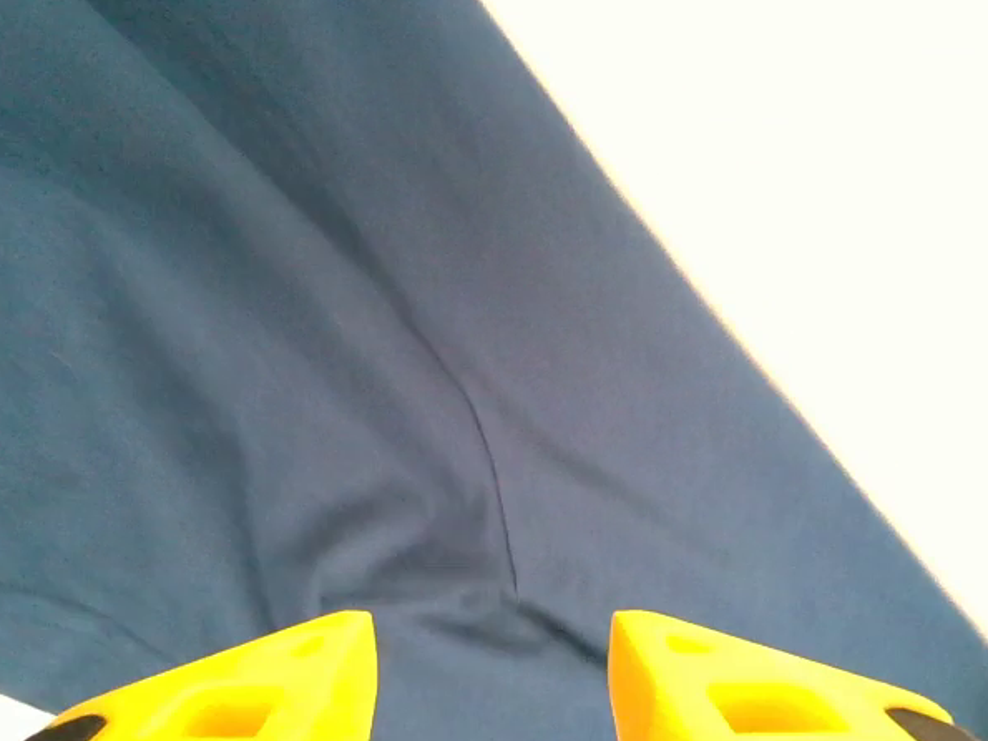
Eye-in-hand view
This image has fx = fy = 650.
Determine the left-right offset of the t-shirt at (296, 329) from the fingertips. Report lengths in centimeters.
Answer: 5.2cm left
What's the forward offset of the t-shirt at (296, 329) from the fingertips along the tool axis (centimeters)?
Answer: Approx. 10.0cm
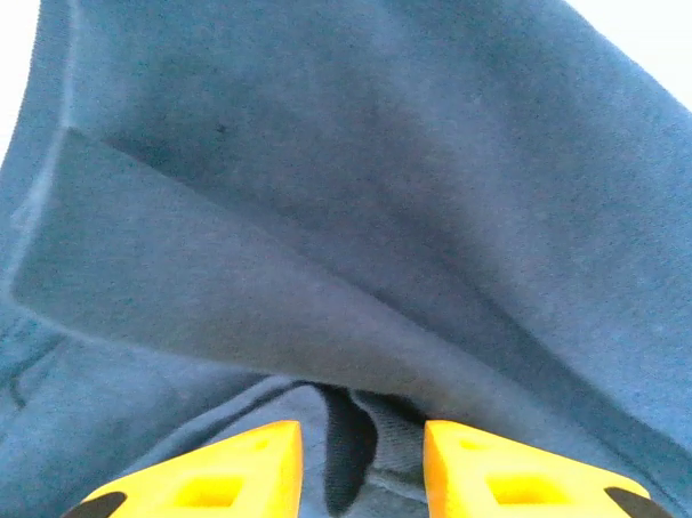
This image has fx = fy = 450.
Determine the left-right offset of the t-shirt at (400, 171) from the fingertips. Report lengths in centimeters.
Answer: 0.9cm right
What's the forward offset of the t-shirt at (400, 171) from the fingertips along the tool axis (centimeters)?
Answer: Approx. 3.6cm
